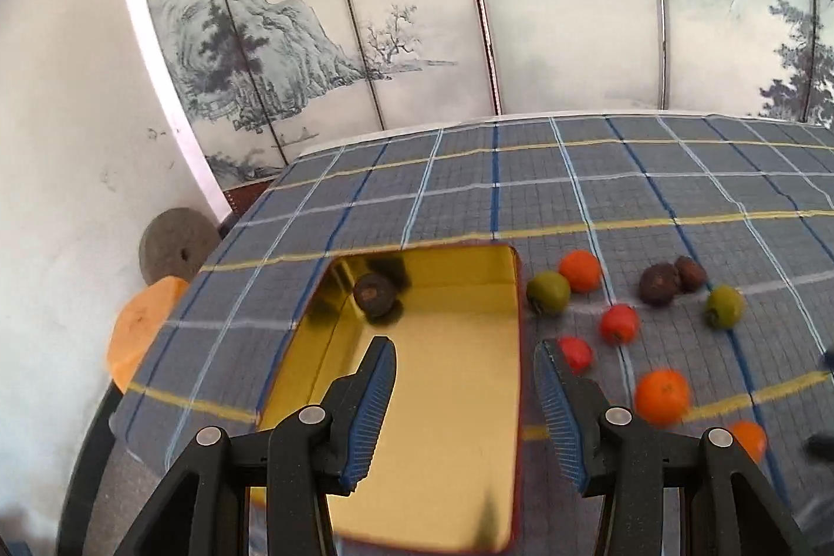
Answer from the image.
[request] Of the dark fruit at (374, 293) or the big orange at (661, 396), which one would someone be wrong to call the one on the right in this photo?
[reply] the dark fruit
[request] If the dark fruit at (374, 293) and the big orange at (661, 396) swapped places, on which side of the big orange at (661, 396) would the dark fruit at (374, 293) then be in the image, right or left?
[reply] right
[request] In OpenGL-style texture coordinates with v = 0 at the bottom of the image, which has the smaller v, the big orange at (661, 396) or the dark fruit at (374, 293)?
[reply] the big orange
